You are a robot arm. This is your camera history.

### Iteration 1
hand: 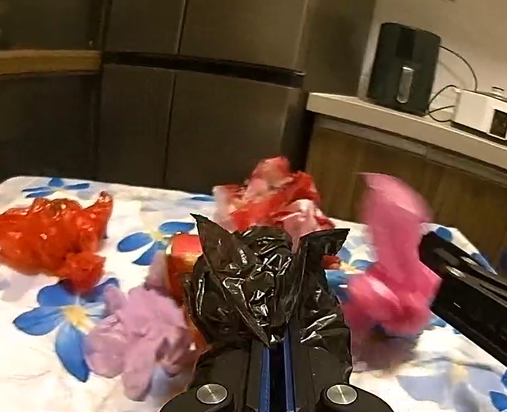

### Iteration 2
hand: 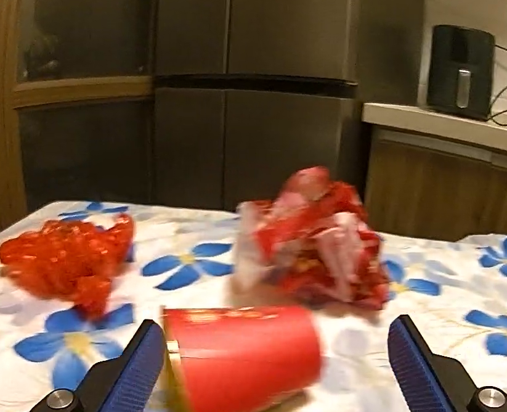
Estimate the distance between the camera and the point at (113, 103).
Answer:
~122.5 cm
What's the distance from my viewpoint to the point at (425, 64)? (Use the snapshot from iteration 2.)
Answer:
~128.6 cm
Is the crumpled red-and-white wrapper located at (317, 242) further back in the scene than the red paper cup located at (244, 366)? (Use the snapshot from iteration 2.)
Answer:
Yes
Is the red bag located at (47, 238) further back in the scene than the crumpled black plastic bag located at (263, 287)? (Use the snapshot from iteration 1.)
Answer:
Yes
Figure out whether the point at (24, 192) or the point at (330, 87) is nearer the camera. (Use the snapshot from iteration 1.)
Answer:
The point at (24, 192)
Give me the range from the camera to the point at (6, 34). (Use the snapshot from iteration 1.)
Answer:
~88.4 cm
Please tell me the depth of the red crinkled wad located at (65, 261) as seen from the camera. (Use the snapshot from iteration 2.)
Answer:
~27.6 cm
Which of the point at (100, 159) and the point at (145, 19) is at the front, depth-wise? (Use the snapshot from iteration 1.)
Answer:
The point at (145, 19)
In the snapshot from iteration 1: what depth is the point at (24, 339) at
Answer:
~21.9 cm
